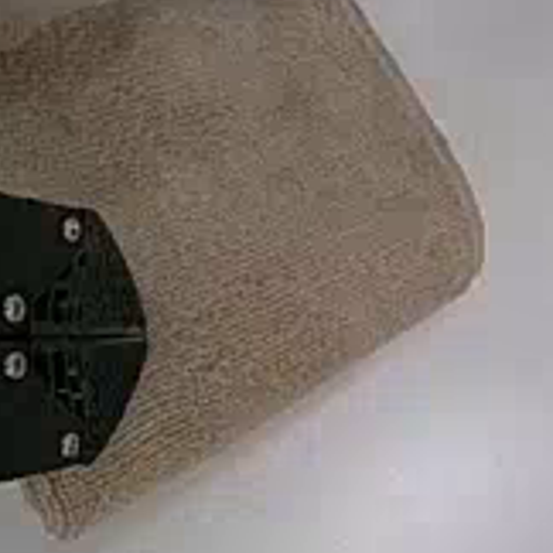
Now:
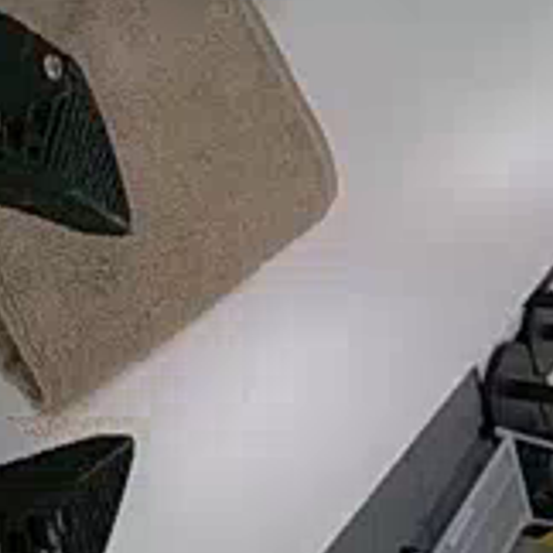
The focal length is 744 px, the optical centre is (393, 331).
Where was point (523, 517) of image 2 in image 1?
out of view
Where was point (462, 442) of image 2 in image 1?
out of view
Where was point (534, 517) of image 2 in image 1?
out of view
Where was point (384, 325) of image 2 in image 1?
[537, 451]
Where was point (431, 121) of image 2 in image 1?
out of view
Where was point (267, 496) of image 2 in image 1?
out of view
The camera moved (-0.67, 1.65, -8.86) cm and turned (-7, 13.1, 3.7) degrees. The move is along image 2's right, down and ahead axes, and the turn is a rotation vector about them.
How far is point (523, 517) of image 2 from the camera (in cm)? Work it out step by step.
In image 1: out of view, so can't triangulate
Depth: about 251.2 cm
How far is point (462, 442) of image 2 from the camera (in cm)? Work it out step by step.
In image 1: out of view, so can't triangulate
Depth: about 229.6 cm
